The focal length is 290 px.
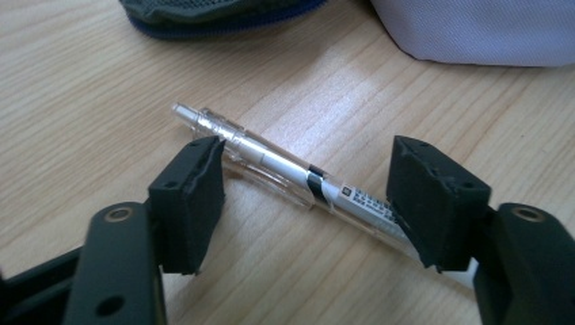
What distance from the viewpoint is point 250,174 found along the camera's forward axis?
9.3 cm

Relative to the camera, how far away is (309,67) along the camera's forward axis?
129 mm

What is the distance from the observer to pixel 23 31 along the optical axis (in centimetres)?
12.6

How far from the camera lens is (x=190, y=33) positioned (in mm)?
117

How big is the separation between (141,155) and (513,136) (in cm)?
15.1

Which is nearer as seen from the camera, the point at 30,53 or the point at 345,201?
the point at 345,201

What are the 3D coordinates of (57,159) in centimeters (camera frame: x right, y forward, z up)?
(-8.4, 10.7, 0.1)

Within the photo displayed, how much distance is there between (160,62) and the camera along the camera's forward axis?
125 millimetres

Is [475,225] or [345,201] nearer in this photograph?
[475,225]

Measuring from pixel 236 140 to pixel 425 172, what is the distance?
5.2 centimetres

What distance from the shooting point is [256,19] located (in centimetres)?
11.1

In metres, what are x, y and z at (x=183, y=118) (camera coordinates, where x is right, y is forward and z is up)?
(-0.031, 0.090, 0.013)

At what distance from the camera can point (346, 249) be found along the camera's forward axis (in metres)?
0.102

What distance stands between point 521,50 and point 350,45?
70 millimetres

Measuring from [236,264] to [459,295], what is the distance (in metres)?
0.076

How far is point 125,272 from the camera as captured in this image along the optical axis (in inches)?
1.95

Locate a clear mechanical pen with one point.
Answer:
[271, 163]

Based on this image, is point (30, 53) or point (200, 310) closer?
point (200, 310)
